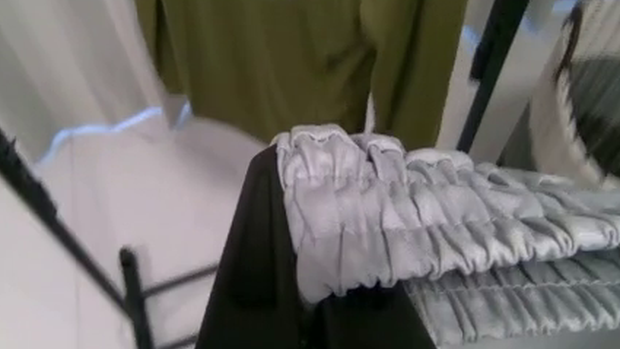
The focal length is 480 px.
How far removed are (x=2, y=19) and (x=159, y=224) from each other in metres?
0.61

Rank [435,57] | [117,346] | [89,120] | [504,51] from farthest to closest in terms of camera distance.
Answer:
1. [89,120]
2. [117,346]
3. [504,51]
4. [435,57]

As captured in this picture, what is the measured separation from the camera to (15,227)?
1145 mm

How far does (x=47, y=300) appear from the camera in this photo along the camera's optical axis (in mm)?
1028

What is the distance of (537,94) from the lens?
2.899 ft

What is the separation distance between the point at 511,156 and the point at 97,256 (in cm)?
94.7

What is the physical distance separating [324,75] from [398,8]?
13.9cm

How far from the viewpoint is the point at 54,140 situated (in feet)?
4.26

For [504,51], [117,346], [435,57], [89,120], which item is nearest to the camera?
[435,57]

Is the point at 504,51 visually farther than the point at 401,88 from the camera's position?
Yes

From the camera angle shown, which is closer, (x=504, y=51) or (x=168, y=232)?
(x=504, y=51)

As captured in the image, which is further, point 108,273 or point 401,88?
point 108,273

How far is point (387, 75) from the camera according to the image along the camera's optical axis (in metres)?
0.50

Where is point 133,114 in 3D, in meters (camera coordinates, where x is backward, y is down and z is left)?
(-1.358, -0.179, 0.525)

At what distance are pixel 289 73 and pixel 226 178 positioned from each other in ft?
2.28

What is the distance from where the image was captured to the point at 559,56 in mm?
798

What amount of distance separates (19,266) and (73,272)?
14.5 centimetres

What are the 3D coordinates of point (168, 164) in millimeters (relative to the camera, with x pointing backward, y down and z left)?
(-1270, -28, 389)

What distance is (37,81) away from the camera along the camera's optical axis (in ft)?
3.85

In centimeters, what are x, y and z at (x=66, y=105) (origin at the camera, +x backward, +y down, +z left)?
(-126.1, -19.5, 68.7)

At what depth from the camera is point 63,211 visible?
1174mm

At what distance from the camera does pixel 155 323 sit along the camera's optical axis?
3.278ft

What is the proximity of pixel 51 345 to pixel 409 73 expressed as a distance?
0.94 meters
